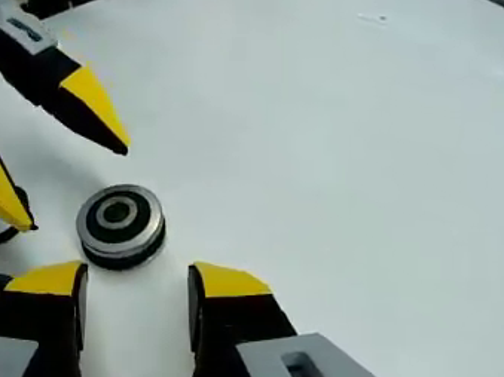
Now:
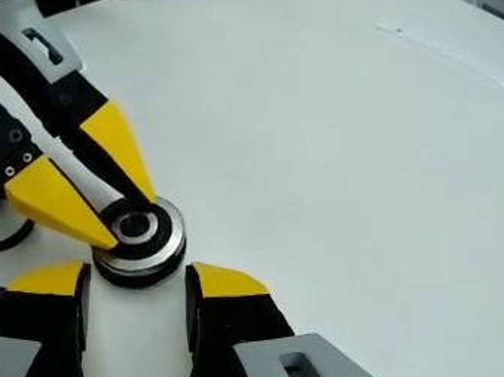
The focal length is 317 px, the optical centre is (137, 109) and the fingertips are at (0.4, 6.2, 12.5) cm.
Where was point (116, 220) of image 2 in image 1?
[100, 208]
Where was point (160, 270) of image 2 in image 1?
[142, 251]
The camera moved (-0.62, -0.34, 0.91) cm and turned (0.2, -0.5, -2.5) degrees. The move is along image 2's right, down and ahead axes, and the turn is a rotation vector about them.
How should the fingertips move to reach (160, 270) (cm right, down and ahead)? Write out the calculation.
Same point in image 1: (142, 251)
Lens distortion: too large to triangulate
Depth by eye ~ 11.6 cm
Right of the camera ~ 0.9 cm
Down from the camera ~ 6.6 cm
Offset = (right, down, depth) - fingertips = (0.9, 6.6, 11.6) - (0.4, 6.2, 12.5) = (0.5, 0.4, -0.9) cm
Between the fingers? yes
